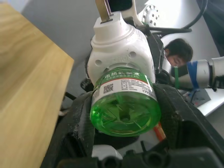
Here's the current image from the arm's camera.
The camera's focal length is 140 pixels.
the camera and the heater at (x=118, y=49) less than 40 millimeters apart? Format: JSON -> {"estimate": false}
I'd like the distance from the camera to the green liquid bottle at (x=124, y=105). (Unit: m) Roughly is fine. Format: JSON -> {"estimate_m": 0.08}
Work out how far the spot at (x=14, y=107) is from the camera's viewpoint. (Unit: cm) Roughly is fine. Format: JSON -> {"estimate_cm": 23}
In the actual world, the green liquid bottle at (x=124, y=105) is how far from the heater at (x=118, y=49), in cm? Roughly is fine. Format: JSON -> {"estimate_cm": 4}
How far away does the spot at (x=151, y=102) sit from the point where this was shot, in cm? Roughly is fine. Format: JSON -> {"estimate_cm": 8}
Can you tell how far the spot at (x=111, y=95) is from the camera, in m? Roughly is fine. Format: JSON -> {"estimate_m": 0.08}
